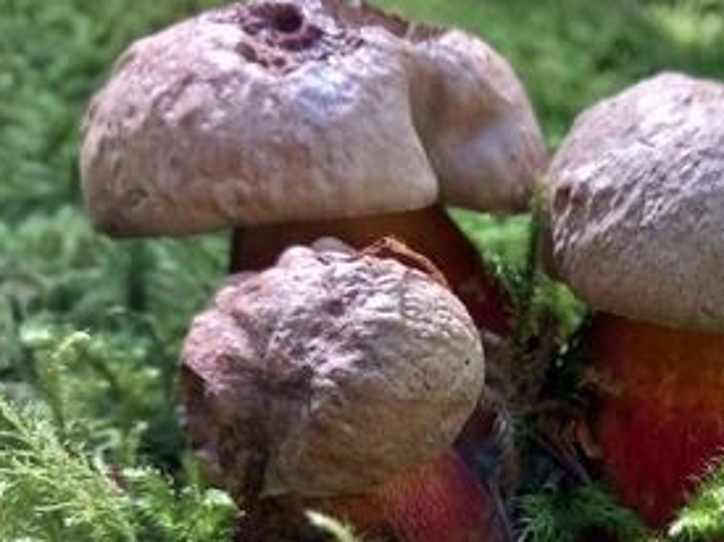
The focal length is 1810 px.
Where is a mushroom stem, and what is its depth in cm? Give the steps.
Location: (375, 230)
Edge pixels: (232, 232), (498, 285)
Span in pixels = sqrt((498 - 232)^2 + (285 - 232)^2) = 271 px
Real span ≈ 6.1 cm
Distance = focal length * real span / span in pixels = 1810 * 6.1 / 271 = 40.7 cm
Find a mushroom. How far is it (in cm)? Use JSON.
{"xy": [712, 264], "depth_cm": 34.0}
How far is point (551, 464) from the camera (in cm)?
39.9
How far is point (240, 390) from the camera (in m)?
0.33
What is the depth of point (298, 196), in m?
0.35
